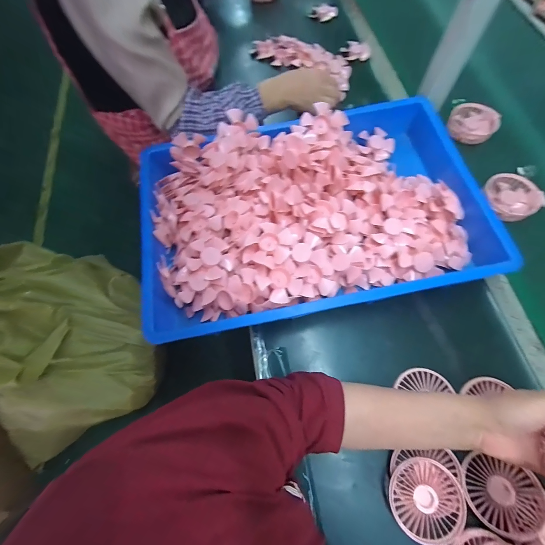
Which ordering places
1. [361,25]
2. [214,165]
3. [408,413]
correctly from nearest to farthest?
1. [408,413]
2. [214,165]
3. [361,25]

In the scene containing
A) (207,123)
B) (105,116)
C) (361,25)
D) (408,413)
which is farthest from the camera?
(361,25)

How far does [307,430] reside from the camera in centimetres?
31.9

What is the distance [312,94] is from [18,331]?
987mm

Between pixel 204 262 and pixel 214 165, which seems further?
pixel 214 165

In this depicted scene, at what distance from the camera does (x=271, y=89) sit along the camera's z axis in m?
0.545

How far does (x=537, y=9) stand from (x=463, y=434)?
1.112 meters

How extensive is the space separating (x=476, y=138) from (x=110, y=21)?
0.700 metres

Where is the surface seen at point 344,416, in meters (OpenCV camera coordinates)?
(0.085, 0.169, 0.323)

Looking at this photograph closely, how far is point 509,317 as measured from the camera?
0.436 metres

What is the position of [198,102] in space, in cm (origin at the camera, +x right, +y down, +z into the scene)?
(-15.0, -34.4, 55.8)

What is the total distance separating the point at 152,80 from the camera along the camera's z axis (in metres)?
0.492

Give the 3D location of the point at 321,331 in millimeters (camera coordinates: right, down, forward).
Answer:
(83, 101, 468)

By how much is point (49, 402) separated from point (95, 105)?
0.920m

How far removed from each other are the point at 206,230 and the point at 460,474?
0.497 meters

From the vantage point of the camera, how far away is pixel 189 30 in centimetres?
56.3

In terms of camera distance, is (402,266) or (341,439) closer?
(341,439)

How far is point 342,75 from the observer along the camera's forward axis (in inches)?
26.12

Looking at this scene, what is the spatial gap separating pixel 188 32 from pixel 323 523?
874 millimetres

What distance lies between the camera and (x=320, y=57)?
0.666 meters

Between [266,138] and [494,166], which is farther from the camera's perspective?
[494,166]

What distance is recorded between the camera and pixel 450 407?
0.292 meters

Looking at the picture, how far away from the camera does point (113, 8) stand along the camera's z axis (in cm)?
42.5
